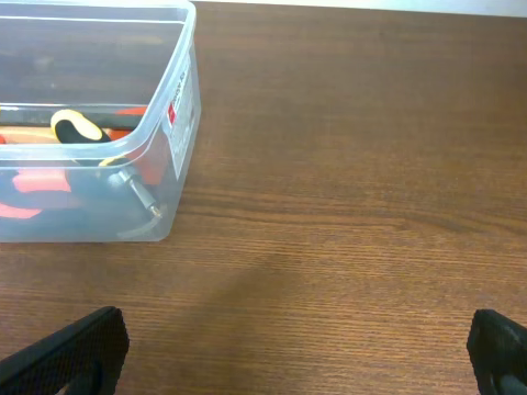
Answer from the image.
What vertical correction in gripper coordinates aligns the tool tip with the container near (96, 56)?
5.4 cm up

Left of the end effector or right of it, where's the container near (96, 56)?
left

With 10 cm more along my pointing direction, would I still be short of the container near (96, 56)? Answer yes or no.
yes

